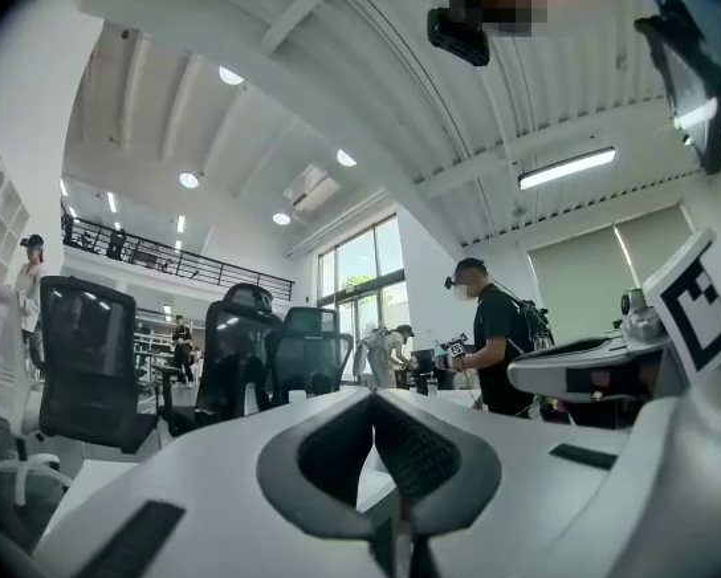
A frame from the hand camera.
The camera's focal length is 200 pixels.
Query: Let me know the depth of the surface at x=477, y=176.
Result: It's roughly 1.6 m from the lens.
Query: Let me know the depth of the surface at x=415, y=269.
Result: It's roughly 3.8 m from the lens.
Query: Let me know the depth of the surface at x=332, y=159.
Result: It's roughly 4.2 m from the lens.
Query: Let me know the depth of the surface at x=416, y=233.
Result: It's roughly 3.9 m from the lens.
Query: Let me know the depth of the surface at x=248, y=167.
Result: It's roughly 4.2 m from the lens.
